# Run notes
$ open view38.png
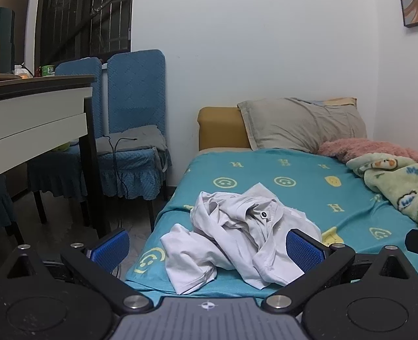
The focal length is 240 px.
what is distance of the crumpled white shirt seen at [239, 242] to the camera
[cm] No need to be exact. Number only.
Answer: 38
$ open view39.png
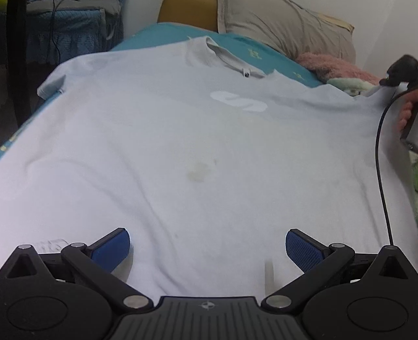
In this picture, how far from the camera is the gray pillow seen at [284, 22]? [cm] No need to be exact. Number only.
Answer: 81
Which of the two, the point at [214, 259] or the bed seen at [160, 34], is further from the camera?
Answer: bed seen at [160, 34]
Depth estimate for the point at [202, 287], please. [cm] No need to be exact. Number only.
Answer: 16
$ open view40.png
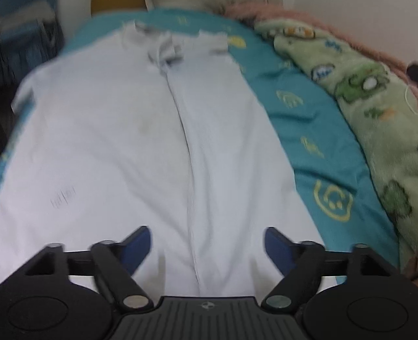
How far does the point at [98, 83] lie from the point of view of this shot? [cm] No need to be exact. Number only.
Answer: 39
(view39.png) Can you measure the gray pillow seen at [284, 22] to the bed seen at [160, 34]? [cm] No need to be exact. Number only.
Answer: 52
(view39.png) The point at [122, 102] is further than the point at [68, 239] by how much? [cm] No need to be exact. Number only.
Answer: 14
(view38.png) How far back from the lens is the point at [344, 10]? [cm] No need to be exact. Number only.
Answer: 106
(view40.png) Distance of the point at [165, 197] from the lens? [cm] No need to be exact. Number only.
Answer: 26
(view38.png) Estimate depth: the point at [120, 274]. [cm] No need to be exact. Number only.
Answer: 89
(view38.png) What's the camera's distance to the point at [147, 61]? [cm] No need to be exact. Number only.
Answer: 127
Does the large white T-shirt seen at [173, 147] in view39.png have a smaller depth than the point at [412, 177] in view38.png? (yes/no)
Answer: yes
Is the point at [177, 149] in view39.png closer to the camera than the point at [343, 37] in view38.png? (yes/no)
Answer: yes
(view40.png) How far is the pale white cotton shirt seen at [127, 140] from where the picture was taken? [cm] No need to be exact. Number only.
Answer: 31
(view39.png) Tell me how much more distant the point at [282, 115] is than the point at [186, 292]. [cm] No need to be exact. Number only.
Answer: 25
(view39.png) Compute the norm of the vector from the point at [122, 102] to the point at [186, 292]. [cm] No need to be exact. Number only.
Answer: 24
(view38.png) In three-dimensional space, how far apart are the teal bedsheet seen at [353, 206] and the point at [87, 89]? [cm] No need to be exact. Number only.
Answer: 90
